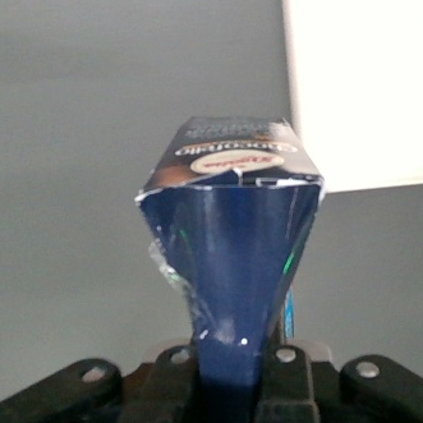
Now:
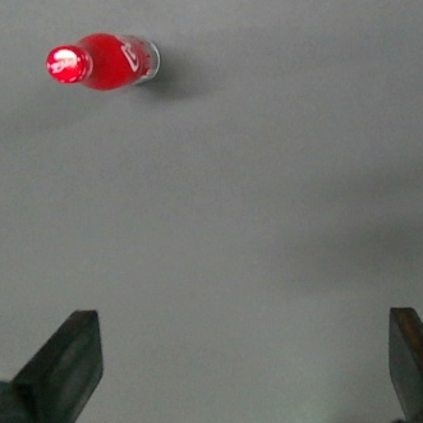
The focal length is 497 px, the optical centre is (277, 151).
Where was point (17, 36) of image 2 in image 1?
out of view
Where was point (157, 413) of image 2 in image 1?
out of view
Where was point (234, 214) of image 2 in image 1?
out of view
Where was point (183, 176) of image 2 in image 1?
out of view
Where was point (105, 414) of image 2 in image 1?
out of view
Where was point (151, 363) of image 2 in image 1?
out of view
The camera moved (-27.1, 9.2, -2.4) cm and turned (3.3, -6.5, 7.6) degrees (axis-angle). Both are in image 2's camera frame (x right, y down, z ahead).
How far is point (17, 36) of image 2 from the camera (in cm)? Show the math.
Match in image 1: out of view, so can't triangulate
Depth by eye ≈ 54.2 cm
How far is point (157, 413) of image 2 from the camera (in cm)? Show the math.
Match in image 1: out of view, so can't triangulate
Depth by eye ≈ 65.1 cm
